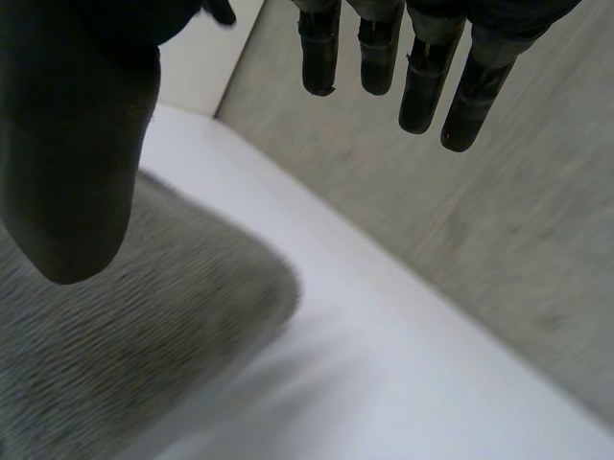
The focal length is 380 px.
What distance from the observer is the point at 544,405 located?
481mm

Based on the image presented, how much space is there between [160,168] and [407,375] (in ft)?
1.420

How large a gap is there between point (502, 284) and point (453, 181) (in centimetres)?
17.3

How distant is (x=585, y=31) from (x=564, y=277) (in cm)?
33.3

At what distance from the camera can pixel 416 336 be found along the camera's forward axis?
0.498 m

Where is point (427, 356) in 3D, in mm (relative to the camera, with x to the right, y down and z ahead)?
(155, 162, 472)

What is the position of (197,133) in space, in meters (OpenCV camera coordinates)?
(-0.209, -0.183, 0.742)

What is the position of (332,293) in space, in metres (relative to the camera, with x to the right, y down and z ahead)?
(0.038, 0.088, 0.498)

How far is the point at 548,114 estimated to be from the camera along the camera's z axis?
1.726 ft

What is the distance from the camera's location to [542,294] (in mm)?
533

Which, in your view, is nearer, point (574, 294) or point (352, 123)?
point (574, 294)

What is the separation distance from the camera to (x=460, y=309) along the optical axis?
0.597 m

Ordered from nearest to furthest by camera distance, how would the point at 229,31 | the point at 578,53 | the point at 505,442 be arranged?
the point at 505,442 < the point at 578,53 < the point at 229,31

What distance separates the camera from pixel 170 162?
582 mm

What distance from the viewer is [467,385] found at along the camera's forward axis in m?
0.455

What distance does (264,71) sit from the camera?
2.702ft

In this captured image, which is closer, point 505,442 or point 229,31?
point 505,442

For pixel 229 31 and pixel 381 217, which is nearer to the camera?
pixel 381 217

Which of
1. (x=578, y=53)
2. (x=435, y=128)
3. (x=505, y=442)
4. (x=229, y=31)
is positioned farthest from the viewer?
(x=229, y=31)

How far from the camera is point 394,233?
0.658 metres

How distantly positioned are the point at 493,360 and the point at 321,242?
294 mm

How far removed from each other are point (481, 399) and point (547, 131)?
0.373 metres

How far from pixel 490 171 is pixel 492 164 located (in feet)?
0.034
